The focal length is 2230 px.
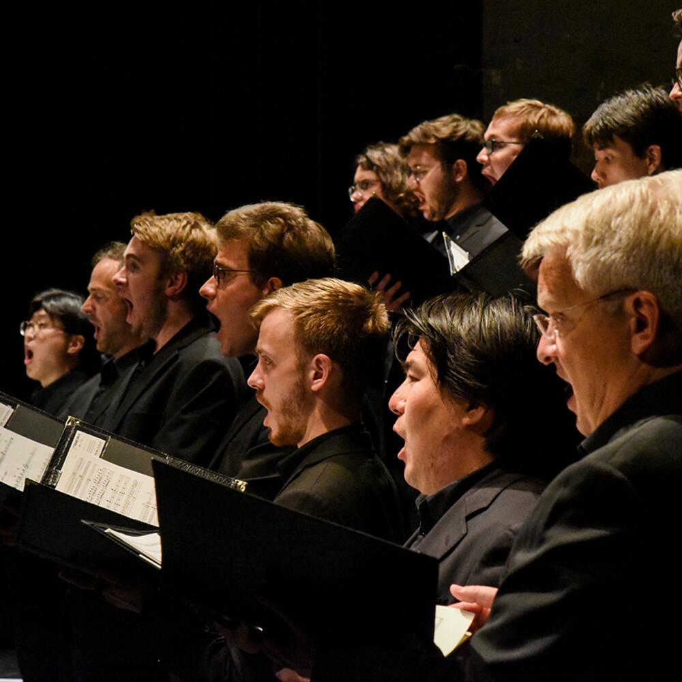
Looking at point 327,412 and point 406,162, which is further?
point 406,162

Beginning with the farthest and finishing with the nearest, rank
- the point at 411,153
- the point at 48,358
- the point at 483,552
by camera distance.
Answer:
1. the point at 48,358
2. the point at 411,153
3. the point at 483,552

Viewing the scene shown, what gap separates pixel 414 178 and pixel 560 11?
38.1 inches

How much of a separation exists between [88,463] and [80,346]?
5.42m

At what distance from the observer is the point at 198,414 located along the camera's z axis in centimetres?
624

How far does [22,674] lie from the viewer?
659 cm

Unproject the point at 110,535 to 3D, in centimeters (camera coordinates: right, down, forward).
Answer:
(-42, 35, 405)

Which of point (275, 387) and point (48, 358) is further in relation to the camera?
point (48, 358)

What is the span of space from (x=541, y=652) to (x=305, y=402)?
7.70 feet

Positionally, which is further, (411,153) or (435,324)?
(411,153)

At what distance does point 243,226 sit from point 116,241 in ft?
14.1

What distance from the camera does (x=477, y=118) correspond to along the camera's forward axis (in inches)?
352

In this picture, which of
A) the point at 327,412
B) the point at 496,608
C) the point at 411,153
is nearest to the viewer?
the point at 496,608

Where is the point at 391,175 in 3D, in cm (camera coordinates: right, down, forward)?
(19, -63, 855)

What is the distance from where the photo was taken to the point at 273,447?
17.6 ft

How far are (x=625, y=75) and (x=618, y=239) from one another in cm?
558

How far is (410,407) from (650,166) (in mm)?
2139

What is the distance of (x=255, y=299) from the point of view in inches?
249

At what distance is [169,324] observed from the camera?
7.21 metres

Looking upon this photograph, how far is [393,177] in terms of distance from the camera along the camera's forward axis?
855 cm

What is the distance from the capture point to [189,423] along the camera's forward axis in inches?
245

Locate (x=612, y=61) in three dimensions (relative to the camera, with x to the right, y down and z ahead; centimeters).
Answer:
(101, -104, 830)

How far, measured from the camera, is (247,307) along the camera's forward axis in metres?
6.32
